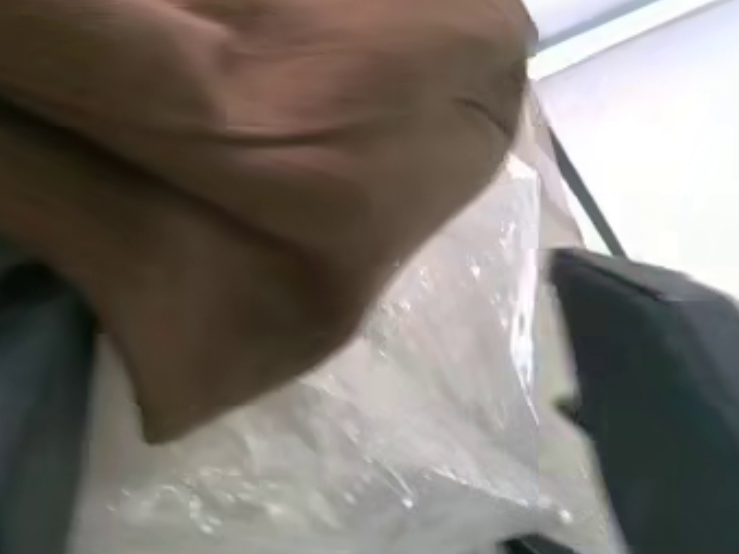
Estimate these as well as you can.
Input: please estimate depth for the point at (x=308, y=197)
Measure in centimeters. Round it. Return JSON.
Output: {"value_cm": 9}
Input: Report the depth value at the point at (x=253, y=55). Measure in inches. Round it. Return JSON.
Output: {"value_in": 4}
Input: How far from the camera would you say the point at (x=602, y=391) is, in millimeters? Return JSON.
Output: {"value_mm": 96}
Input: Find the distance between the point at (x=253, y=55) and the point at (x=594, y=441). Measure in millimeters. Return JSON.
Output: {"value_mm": 55}
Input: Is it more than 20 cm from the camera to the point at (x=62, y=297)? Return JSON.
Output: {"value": false}
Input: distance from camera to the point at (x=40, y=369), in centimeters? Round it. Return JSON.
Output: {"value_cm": 7}
